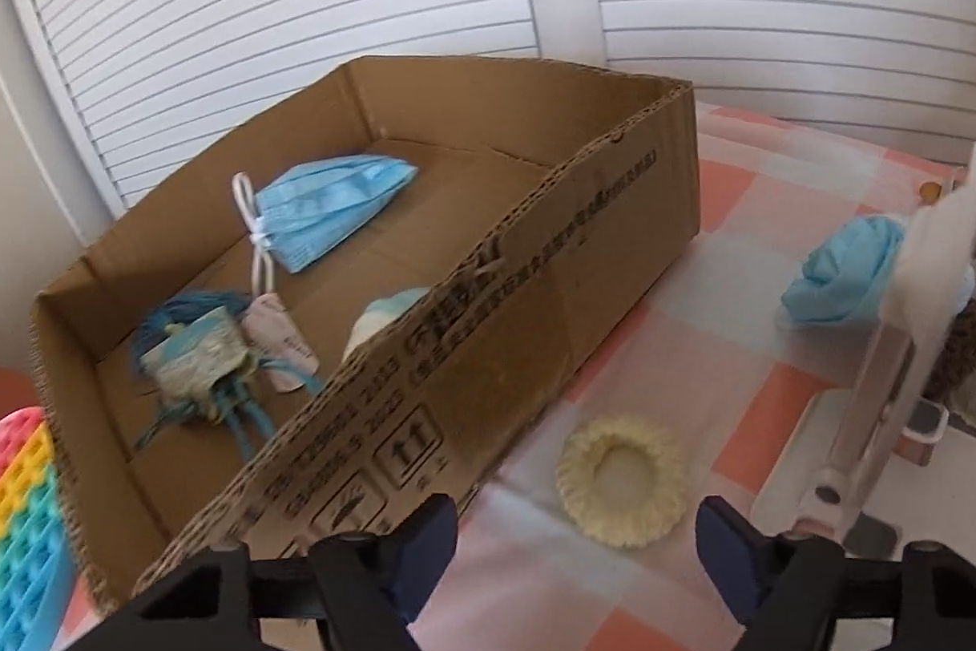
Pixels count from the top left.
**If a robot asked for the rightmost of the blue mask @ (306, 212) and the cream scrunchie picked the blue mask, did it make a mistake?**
Yes.

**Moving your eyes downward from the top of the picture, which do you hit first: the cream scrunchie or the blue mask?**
The blue mask.

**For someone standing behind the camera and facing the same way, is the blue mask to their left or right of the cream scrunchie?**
Left.

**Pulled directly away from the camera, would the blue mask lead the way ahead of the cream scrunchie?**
Yes.

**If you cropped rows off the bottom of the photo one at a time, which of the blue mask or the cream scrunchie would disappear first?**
The cream scrunchie.

